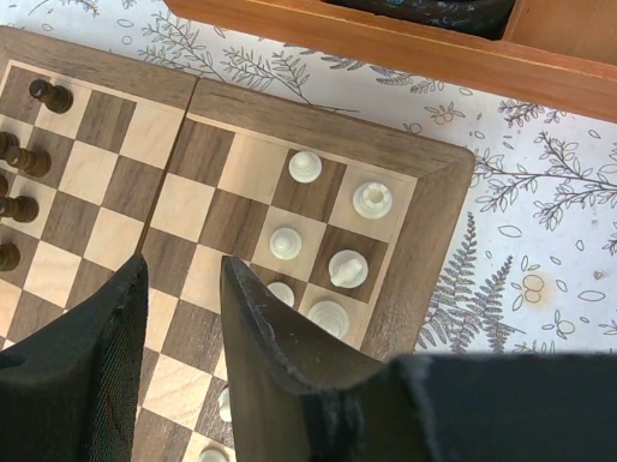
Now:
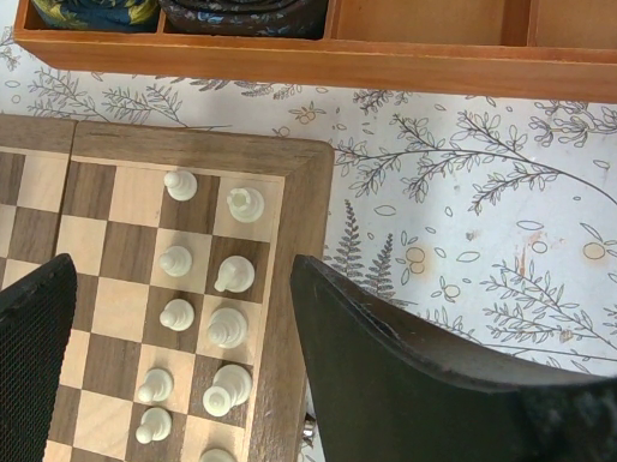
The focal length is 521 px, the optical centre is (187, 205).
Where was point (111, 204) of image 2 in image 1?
[222, 171]
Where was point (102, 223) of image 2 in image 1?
[210, 189]
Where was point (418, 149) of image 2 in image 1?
[560, 174]
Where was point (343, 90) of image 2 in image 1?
[490, 96]
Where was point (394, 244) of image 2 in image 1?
[512, 267]
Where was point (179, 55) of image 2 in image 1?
[327, 28]
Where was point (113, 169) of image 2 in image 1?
[231, 135]
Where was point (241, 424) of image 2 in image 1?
hidden
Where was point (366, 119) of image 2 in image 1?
[509, 132]
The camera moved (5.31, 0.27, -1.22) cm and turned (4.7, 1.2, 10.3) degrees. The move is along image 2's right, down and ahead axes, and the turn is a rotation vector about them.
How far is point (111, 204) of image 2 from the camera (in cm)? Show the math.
Match in image 1: (222, 171)
Lens distortion: small
Corrected for the turn = (222, 171) rotated by (-4.7, -1.2, -10.3) degrees = (208, 209)
Disparity in x = 208 − 111 = 97 px
Pixels from centre = 208 − 187 = 21 px
Depth = (focal length × move right − pixels from centre × move ahead) / disparity = (521 × 5.31 − 21 × (-1.22)) / 97 = (2766.51 − (-25.62)) / 97 = 2792.13 / 97 = 28.8 cm
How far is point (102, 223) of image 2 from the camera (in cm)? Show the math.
Match in image 1: (210, 189)
Lens distortion: small
Corrected for the turn = (210, 189) rotated by (-4.7, -1.2, -10.3) degrees = (200, 229)
Disparity in x = 200 − 102 = 98 px
Pixels from centre = 200 − 187 = 13 px
Depth = (focal length × move right − pixels from centre × move ahead) / disparity = (521 × 5.31 − 13 × (-1.22)) / 98 = (2766.51 − (-15.86)) / 98 = 2782.37 / 98 = 28.4 cm
